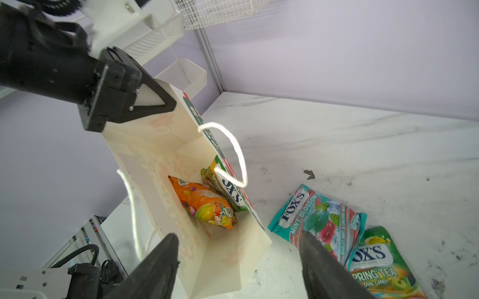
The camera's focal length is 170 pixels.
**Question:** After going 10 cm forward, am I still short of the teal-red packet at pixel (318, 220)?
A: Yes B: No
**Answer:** A

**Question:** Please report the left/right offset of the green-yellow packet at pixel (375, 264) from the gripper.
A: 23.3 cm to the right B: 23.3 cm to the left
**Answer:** A

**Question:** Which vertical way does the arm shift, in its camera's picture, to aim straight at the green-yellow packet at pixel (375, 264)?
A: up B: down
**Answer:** B

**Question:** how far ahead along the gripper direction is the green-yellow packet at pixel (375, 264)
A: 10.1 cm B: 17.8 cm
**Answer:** A

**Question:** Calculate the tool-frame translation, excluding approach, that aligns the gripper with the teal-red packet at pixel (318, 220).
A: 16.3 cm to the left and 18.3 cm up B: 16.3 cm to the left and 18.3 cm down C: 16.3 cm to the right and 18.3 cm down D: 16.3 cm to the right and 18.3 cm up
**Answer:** C

